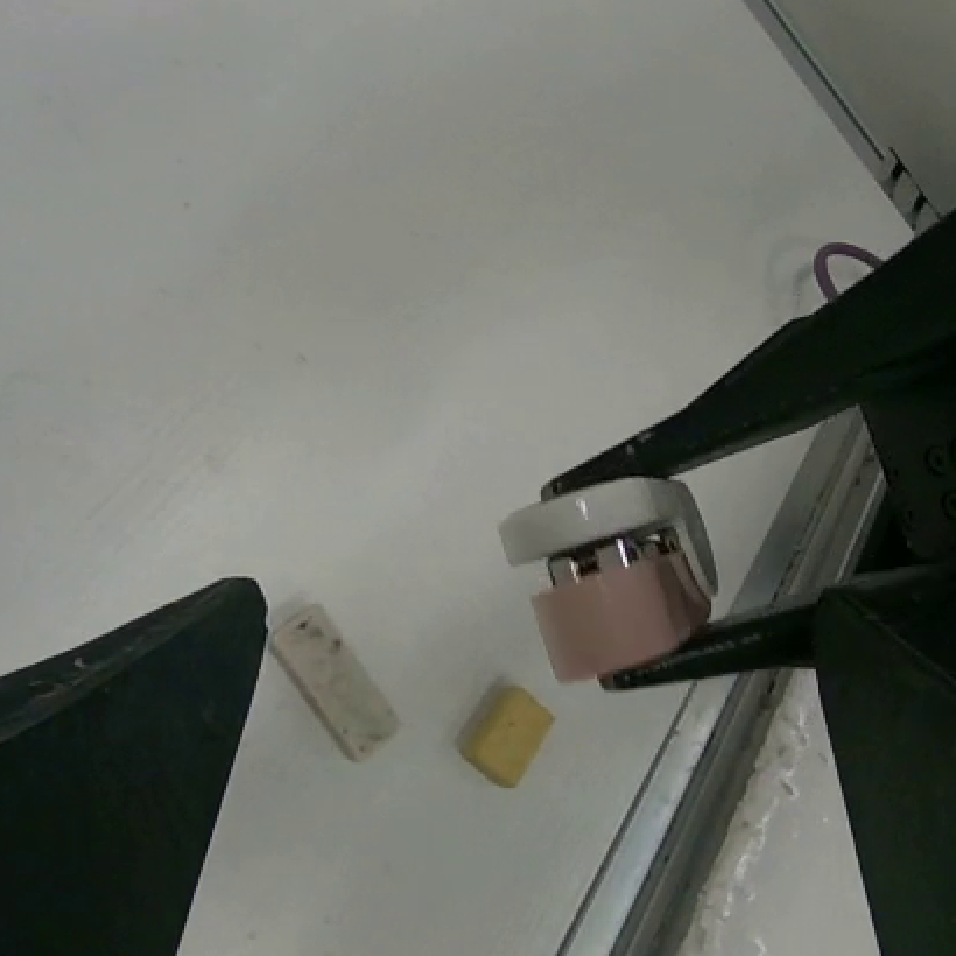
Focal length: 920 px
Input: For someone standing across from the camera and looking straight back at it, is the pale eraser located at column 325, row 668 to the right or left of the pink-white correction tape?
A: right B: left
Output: A
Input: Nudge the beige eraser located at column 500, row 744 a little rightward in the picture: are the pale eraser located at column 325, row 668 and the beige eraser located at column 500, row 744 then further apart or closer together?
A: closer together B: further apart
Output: B
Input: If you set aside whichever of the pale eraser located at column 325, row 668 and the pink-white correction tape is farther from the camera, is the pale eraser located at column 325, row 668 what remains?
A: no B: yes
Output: A
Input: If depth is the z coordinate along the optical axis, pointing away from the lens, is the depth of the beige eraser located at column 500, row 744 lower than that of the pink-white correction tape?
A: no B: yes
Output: A
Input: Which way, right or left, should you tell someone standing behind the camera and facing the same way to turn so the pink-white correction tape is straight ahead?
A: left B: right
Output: B
